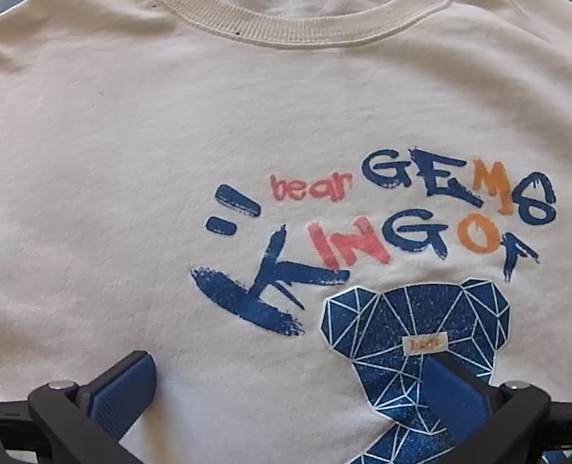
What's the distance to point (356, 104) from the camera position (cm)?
19.2 centimeters
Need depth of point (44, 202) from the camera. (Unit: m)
0.167 meters
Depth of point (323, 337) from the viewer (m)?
0.153 meters
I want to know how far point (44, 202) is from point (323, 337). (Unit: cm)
11.8 centimeters
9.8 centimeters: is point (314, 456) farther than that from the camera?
yes
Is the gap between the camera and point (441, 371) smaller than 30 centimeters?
yes
